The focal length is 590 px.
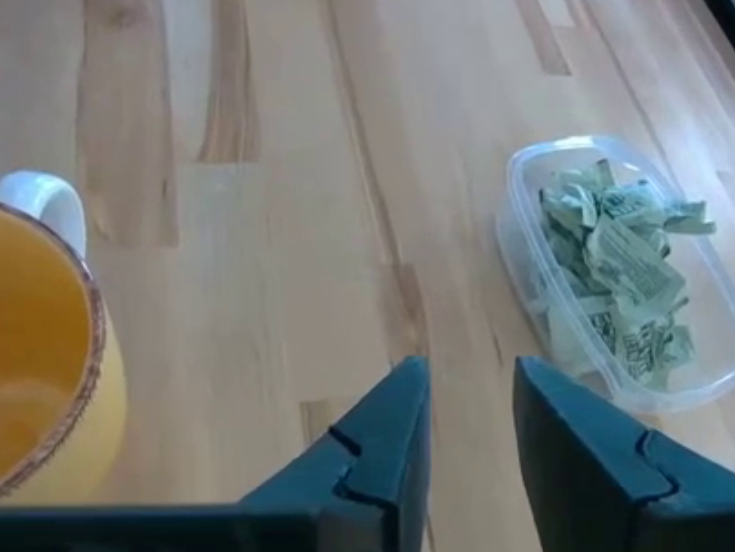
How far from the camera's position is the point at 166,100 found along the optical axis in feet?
1.054

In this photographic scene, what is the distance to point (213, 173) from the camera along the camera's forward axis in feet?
0.999

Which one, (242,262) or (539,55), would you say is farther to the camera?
(539,55)

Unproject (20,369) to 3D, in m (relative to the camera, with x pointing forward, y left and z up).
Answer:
(0.222, 0.122, -0.033)

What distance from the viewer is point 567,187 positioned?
0.987 ft

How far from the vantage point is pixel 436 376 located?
0.275 metres

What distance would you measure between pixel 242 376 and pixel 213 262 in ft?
0.188

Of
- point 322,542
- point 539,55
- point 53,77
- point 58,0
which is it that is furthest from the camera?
point 539,55

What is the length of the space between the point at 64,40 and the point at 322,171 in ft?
0.491

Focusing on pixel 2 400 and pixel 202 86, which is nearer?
pixel 2 400

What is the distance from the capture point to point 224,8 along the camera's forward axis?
364 mm

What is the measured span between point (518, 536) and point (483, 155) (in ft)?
0.695

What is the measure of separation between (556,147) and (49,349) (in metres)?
0.245

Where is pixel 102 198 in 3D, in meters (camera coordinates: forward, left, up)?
(0.285, 0.120, 0.035)

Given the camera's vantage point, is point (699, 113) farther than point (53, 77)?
Yes

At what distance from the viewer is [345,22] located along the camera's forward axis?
381 millimetres

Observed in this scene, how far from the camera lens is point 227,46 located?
350 millimetres

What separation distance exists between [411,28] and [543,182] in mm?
156

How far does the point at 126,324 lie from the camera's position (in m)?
0.259

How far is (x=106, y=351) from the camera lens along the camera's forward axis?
153 mm

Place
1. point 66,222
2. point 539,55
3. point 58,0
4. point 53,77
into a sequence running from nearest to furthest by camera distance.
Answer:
point 66,222 → point 53,77 → point 58,0 → point 539,55

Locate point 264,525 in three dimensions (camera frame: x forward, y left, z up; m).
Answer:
(0.035, 0.006, -0.014)

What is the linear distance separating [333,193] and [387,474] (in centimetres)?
25.9
